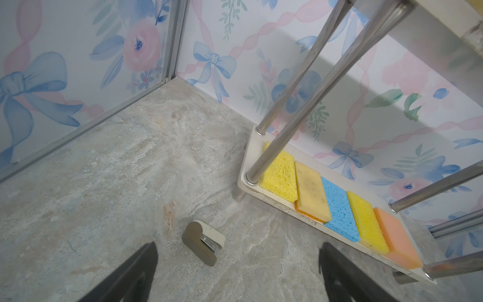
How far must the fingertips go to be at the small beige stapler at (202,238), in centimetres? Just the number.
18.6

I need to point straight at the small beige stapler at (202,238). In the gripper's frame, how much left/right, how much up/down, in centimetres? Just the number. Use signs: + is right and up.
(-5.2, -13.4)

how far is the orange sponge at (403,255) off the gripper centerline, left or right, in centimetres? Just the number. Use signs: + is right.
33.3

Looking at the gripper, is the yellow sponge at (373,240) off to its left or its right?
right

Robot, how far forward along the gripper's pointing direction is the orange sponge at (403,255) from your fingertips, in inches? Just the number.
6.0

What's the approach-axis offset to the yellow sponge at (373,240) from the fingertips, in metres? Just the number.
0.164

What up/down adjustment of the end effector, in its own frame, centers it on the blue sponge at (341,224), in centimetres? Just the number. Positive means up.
-17.4

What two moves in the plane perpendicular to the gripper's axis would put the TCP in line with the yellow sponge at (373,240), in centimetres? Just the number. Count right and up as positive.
(27.3, -20.4)

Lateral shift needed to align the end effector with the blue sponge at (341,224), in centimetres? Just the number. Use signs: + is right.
20.6

